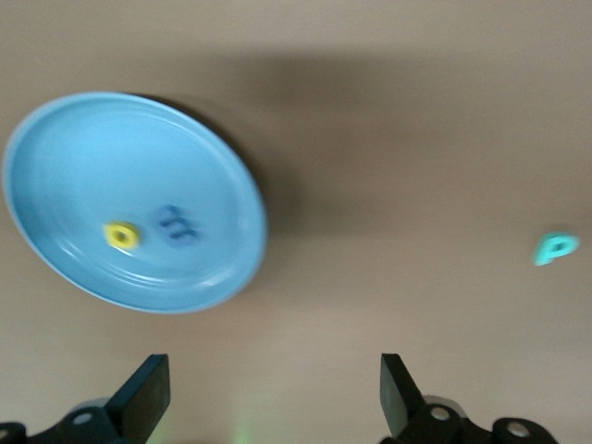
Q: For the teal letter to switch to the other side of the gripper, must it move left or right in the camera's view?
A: left
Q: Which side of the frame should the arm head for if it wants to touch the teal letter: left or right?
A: right
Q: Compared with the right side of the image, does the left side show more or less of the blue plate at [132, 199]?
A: more
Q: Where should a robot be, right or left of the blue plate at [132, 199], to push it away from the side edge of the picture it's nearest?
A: left
